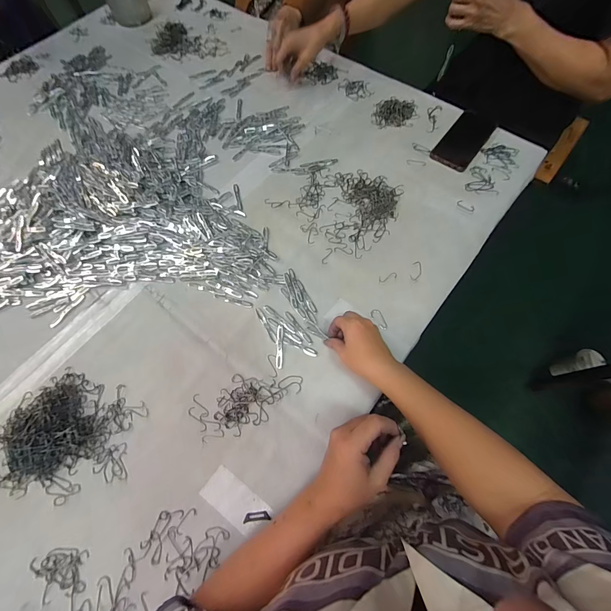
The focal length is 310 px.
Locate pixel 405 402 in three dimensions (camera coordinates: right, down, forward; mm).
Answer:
(124, 120, 384)

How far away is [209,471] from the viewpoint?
440 millimetres

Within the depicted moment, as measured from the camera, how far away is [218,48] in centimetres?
82.5

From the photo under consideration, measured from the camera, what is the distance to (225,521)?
41.6cm

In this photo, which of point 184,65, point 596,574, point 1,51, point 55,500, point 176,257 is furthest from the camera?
point 1,51

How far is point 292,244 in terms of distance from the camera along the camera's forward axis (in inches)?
22.66

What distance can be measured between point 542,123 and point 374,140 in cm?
47.7

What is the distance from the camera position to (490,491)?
330 mm

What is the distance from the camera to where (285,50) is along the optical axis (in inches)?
26.98

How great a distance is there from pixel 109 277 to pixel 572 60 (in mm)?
922

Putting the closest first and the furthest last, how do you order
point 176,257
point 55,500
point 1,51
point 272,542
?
point 272,542, point 55,500, point 176,257, point 1,51

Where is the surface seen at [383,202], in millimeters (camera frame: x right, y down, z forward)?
(151, -201, 602)

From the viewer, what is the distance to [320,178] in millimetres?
639

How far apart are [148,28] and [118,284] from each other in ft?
2.621

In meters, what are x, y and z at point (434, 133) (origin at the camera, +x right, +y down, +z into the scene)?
(0.284, -0.378, 0.683)

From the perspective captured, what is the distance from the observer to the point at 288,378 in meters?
0.486

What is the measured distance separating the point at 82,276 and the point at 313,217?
436 mm

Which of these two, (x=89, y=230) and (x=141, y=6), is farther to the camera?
(x=141, y=6)

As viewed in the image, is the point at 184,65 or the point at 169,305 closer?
the point at 169,305

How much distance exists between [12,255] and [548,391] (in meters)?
1.710

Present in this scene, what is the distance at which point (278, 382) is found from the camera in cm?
48.3

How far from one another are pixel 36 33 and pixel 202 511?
1.396 m

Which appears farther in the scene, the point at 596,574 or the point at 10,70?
the point at 10,70
